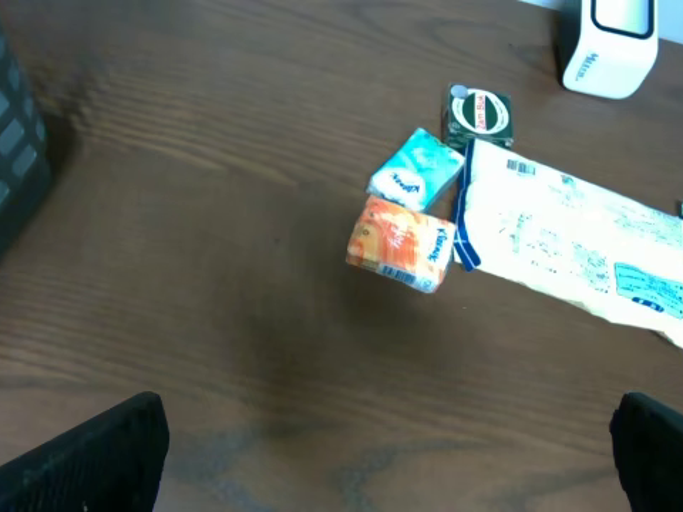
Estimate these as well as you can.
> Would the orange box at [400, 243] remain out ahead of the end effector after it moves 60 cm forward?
No.
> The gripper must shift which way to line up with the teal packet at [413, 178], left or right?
It's right for the teal packet at [413, 178].
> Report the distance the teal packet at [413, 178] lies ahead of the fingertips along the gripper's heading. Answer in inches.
The teal packet at [413, 178] is 11.4 in ahead.
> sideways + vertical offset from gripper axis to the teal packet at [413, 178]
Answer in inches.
You'd move 0.8 in to the right and 1.4 in down.
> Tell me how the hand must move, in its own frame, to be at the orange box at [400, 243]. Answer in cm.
The TCP reaches the orange box at [400, 243] after a tool-frame translation of 1.1 cm to the right, 7.1 cm down and 24.3 cm forward.
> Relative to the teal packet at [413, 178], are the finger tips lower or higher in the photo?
The finger tips are lower in the photo.
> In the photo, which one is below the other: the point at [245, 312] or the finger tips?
In the photo, the finger tips are below the point at [245, 312].
